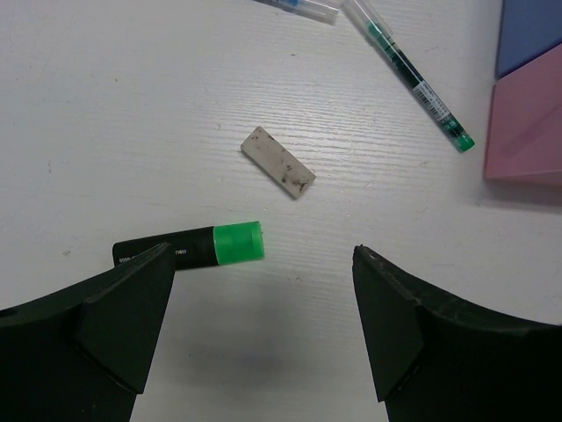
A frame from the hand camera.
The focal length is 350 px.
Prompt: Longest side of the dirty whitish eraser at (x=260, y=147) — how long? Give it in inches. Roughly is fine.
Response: About 2 in

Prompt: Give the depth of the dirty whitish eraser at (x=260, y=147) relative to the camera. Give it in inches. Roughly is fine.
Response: About 9 in

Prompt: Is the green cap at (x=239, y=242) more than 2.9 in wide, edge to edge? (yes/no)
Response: No

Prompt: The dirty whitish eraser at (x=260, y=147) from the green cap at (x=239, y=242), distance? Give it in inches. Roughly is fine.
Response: About 3 in

